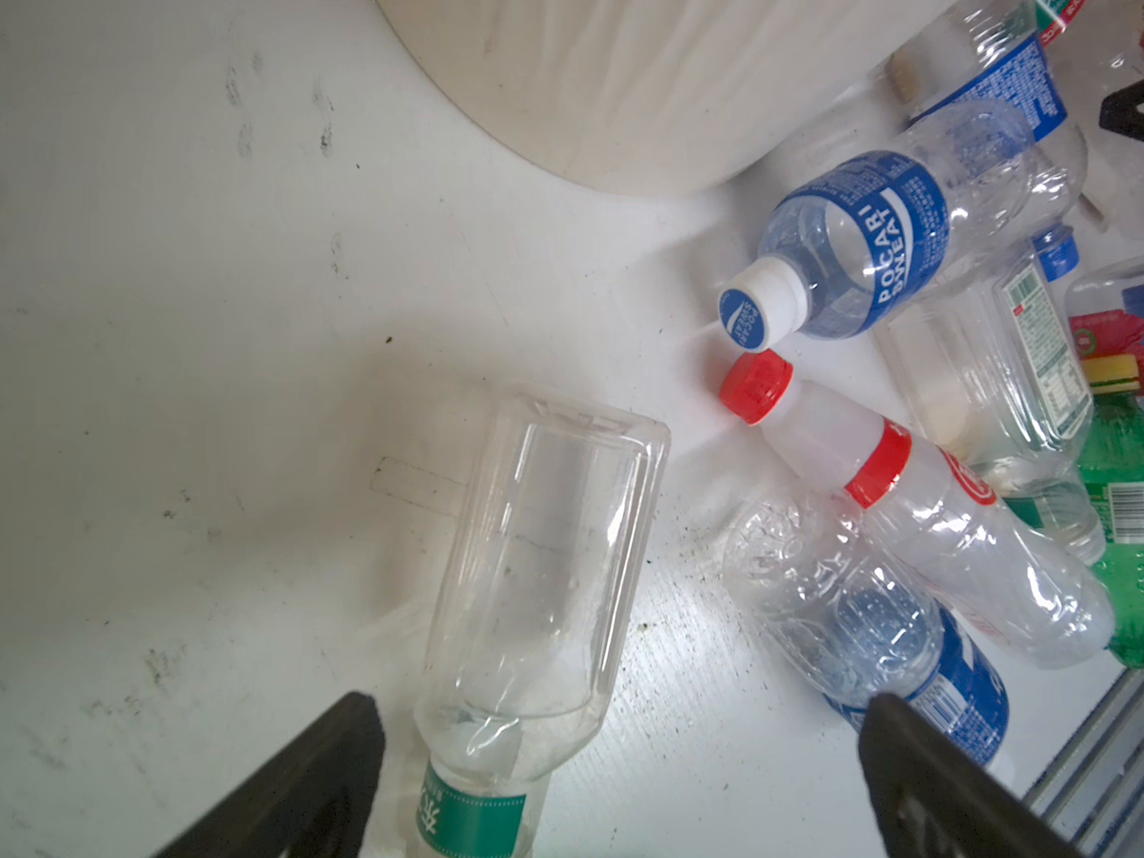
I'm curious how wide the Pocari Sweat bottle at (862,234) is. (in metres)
About 0.057 metres.
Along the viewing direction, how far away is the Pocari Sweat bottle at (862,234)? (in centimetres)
About 18.2 centimetres.
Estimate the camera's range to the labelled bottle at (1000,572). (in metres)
About 0.212 metres.
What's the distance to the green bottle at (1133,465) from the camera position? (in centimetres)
About 26.4 centimetres.
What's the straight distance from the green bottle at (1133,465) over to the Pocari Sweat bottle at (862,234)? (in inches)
About 8.6 inches.
